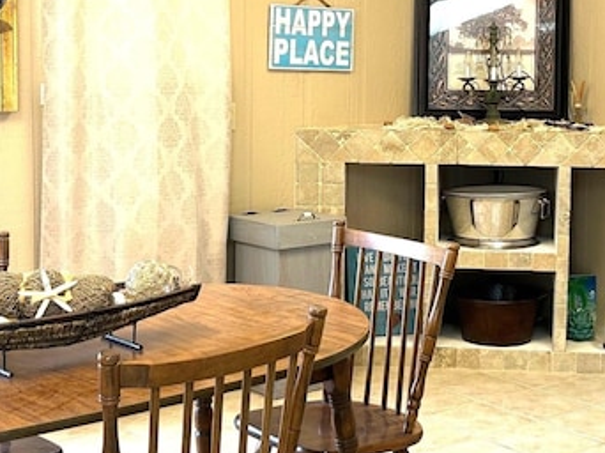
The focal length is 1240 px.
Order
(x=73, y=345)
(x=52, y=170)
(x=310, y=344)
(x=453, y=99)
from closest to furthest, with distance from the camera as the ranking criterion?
(x=310, y=344)
(x=73, y=345)
(x=52, y=170)
(x=453, y=99)

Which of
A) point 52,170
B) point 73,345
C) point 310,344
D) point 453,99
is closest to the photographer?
point 310,344

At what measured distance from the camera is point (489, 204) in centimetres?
514

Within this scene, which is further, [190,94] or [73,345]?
[190,94]

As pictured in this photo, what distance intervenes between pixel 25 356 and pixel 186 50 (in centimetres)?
242

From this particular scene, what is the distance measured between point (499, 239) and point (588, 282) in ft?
1.55

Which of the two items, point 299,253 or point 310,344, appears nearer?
point 310,344

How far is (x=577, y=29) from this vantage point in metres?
5.47

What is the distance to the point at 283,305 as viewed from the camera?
303cm

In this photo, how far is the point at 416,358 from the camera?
292 centimetres

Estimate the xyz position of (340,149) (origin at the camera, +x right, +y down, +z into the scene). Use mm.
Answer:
(159, -322, 5160)

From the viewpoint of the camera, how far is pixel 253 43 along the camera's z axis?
5061 mm

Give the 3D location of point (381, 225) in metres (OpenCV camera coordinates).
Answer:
(0.35, 0.00, 5.53)

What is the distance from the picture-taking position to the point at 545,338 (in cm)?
539

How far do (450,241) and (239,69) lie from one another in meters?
1.18

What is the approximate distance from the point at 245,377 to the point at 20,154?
2.65 m

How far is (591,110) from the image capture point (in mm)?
5449

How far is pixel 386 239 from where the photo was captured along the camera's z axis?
3174 mm

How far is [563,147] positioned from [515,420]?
1186 mm

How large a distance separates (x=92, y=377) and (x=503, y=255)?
297 centimetres

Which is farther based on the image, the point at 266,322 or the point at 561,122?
the point at 561,122

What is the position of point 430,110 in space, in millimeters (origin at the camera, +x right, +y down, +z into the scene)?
(574, -518, 5495)

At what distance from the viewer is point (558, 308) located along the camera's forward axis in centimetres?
516
